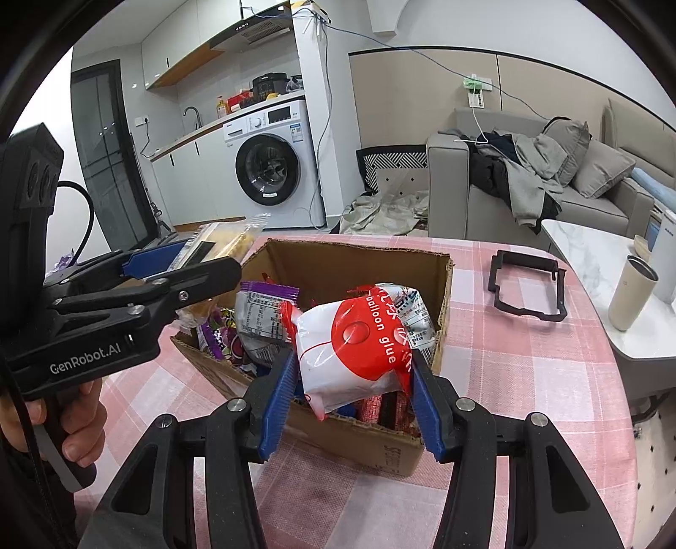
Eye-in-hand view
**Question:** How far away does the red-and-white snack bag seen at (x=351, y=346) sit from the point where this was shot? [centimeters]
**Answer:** Approximately 11.3 cm.

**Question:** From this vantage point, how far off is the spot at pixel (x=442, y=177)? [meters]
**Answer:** Somewhere near 1.209 m.

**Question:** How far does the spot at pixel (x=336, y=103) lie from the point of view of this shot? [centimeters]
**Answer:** Close to 147.7 cm.

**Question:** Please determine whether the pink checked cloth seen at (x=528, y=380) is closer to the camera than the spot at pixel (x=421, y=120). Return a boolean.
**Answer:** True

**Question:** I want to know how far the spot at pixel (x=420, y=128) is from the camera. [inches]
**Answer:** Approximately 72.2 in.

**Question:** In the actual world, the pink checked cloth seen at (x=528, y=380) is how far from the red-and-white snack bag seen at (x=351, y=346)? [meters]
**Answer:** Close to 0.236 m.

